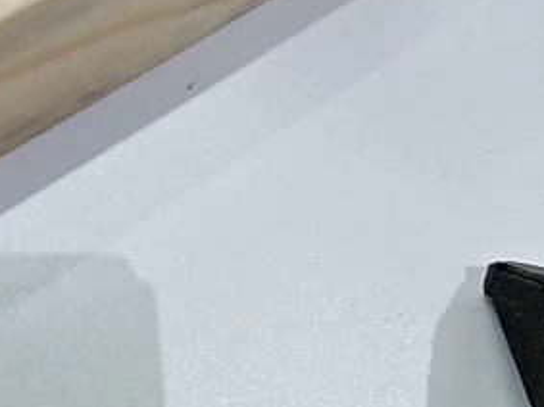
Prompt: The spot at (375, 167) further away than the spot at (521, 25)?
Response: no

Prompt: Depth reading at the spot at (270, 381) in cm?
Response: 9.8

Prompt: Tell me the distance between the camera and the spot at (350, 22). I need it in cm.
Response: 13.4

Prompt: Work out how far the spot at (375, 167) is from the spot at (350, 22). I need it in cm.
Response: 3.6

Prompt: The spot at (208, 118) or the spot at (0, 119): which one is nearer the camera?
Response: spot at (0, 119)

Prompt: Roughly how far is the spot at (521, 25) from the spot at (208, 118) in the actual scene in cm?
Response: 7.4

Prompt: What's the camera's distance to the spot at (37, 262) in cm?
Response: 10.0

